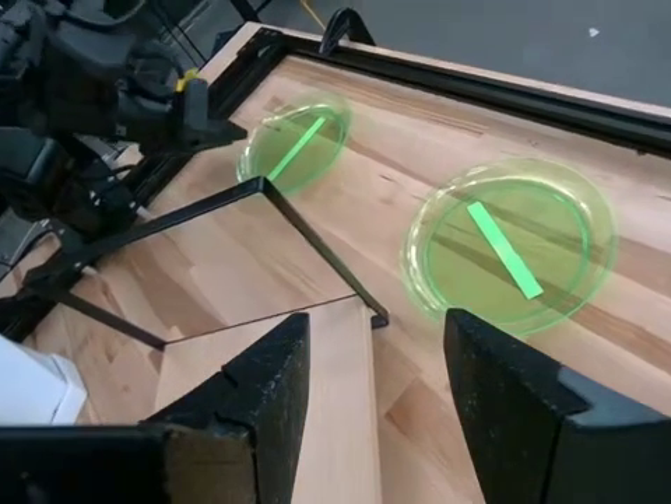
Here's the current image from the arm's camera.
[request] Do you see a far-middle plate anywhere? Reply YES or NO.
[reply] YES
